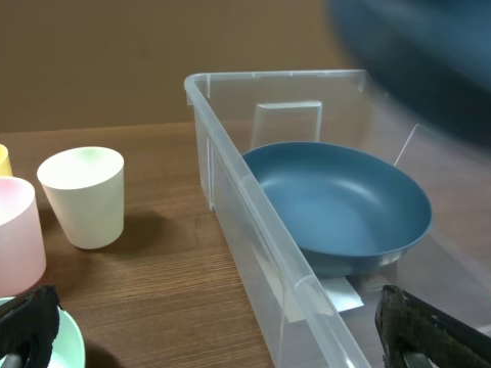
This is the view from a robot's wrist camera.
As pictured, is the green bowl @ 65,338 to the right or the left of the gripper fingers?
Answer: Left.
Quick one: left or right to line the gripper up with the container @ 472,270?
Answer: Right.
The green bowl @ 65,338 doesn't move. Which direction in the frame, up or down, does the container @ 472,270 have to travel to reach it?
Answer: Down.
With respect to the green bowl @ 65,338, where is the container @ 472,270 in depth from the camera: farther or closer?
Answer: Farther.
